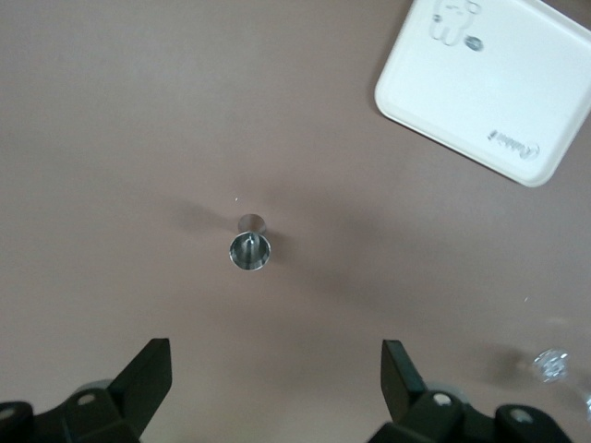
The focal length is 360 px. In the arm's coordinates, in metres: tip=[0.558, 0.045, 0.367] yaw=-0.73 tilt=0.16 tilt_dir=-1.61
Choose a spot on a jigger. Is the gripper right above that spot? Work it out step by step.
Jigger: at (250, 247)
Where the gripper would land: (266, 216)
Error right in the image ≈ -0.020 m
Error up in the image ≈ -0.018 m
Image right, in the arm's axes = (cos(yaw), sin(yaw)) = (cos(-0.73), sin(-0.73)) = (0.745, -0.667)
Image up, in the arm's axes = (-sin(yaw), cos(yaw)) = (0.667, 0.745)
Move = error right × image right + error up × image up = -0.020 × (0.745, -0.667) + (-0.018) × (0.667, 0.745) = (-0.027, 0.000) m
New position = tip + move = (0.558, 0.045) + (-0.027, 0.000) = (0.531, 0.045) m
Distance to move = √((-0.027)² + 0.000²) = 0.027 m
Lined up (within 0.02 m)? 0.027 ≥ 0.02, so no
